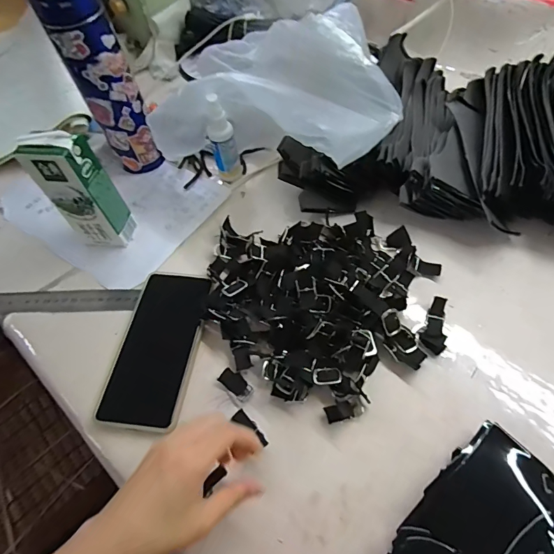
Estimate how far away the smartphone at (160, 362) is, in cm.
41.2
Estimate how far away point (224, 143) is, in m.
0.484
